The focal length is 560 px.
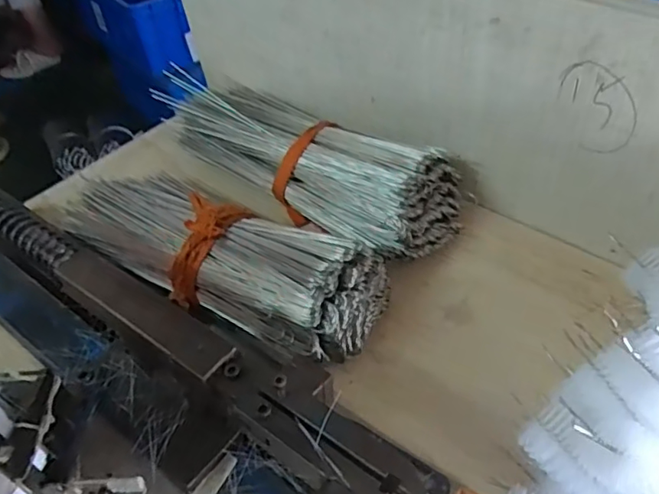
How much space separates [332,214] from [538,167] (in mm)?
231

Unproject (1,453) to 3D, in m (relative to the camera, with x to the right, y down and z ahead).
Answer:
(-0.199, 0.126, 0.355)

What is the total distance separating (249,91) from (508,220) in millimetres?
404

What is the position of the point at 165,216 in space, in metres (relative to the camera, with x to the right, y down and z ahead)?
(-0.174, -0.033, 0.610)

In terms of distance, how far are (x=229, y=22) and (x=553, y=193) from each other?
1.595ft

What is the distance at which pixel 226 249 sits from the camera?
1.838ft

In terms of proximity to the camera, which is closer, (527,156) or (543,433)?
(543,433)

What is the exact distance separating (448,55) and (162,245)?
13.86 inches

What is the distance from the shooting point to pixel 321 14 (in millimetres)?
653

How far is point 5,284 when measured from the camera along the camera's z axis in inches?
22.68

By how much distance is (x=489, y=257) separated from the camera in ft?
2.026

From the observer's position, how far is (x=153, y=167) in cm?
79.5

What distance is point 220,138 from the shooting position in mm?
706

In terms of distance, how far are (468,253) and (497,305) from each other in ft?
0.256

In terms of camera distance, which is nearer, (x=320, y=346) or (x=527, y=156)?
(x=320, y=346)

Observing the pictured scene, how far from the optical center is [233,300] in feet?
1.812

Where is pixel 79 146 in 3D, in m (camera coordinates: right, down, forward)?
(-0.951, -0.384, 2.206)

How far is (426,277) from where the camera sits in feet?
1.978

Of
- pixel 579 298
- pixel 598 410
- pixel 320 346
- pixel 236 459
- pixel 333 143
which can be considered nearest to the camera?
pixel 598 410

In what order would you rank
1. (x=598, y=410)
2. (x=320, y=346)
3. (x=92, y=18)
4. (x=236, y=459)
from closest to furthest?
(x=598, y=410) → (x=236, y=459) → (x=320, y=346) → (x=92, y=18)

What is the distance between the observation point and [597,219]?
579 millimetres

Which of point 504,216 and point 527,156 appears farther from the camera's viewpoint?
point 504,216

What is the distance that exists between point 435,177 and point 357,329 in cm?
20.0
